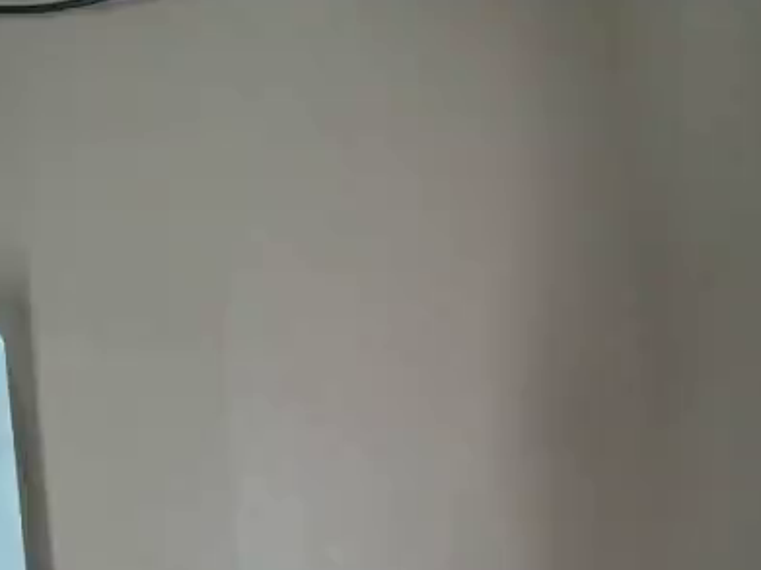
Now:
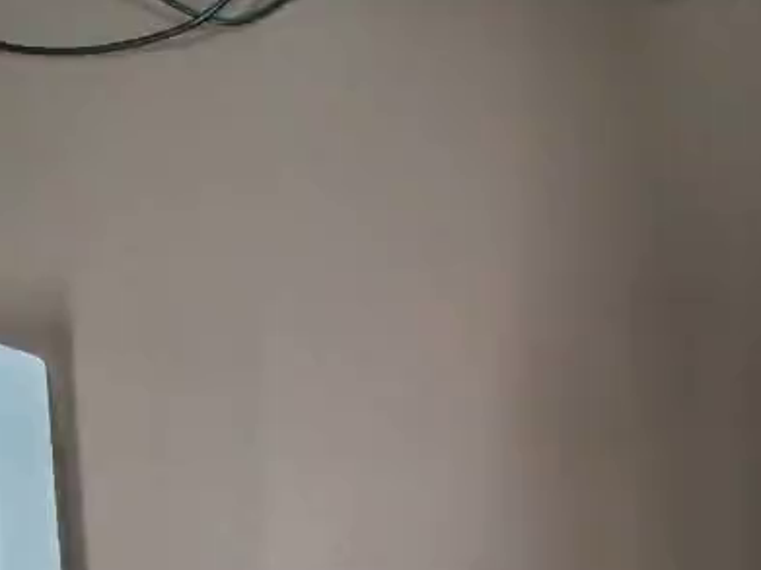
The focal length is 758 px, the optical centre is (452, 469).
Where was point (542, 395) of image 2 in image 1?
[515, 369]
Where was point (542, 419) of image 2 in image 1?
[515, 393]
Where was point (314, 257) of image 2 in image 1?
[279, 227]
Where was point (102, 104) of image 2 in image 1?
[56, 66]
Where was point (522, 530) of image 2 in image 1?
[496, 507]
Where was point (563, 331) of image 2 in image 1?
[537, 303]
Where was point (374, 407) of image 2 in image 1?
[343, 382]
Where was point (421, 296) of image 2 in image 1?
[390, 267]
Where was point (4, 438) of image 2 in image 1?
out of view
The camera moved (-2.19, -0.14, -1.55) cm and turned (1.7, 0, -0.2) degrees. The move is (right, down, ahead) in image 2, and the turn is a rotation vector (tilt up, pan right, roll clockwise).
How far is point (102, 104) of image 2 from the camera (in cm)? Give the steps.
Same point in image 1: (56, 66)
Lens distortion: small
Corrected for the turn = (56, 66) rotated by (-1.7, 0, 0.2) degrees = (63, 93)
Parallax in x = 63 - 102 = -39 px
Pixels from centre = 63 - 452 = -389 px
Depth = (focal length * move right - pixels from centre * move ahead) / parallax = (758 * (-2.19) - (-389) * (-1.55)) / (-39) = (-1660.02 - 602.95) / (-39) = -2262.97 / (-39) = 58.0 cm
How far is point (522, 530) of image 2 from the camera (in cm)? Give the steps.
Same point in image 1: (496, 507)
Lens distortion: small
Corrected for the turn = (496, 507) rotated by (-1.7, 0, 0.2) degrees = (496, 530)
Parallax in x = 496 - 522 = -26 px
Pixels from centre = 496 - 452 = 44 px
Depth = (focal length * move right - pixels from centre * move ahead) / parallax = (758 * (-2.19) - 44 * (-1.55)) / (-26) = (-1660.02 - (-68.2)) / (-26) = -1591.82 / (-26) = 61.2 cm
